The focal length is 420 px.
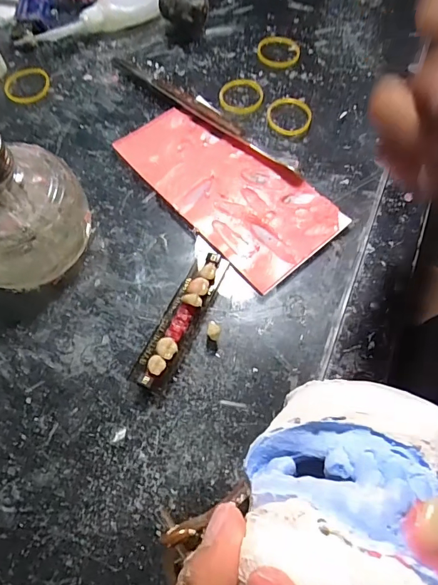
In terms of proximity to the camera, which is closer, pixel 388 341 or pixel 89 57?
pixel 388 341

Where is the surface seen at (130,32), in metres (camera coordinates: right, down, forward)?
(-0.070, -0.207, 0.335)

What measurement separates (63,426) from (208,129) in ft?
0.680

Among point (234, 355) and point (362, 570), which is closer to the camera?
point (362, 570)

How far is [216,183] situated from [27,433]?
17.8cm

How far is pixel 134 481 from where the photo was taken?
201mm

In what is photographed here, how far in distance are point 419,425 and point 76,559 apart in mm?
157

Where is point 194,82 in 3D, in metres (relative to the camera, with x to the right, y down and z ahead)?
(-0.018, -0.158, 0.317)

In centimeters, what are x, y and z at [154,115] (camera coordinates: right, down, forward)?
(-4.6, -12.5, 29.9)

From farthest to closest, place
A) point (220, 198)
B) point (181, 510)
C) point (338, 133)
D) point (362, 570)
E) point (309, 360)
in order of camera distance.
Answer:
point (338, 133)
point (220, 198)
point (309, 360)
point (181, 510)
point (362, 570)

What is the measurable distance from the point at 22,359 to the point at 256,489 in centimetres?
15.0

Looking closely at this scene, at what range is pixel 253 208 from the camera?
0.261m

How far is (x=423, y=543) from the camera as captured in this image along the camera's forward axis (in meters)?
0.101

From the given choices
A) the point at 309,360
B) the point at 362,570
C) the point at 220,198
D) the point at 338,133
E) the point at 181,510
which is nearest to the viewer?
the point at 362,570

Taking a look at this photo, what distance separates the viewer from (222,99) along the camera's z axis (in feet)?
0.991

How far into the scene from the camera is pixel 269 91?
1.023 feet

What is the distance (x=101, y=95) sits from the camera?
1.013ft

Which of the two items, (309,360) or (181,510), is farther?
(309,360)

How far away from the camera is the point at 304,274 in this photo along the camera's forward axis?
9.62 inches

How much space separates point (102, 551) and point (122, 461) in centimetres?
3.8

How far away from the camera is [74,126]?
0.296m

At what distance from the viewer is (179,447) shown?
208 mm
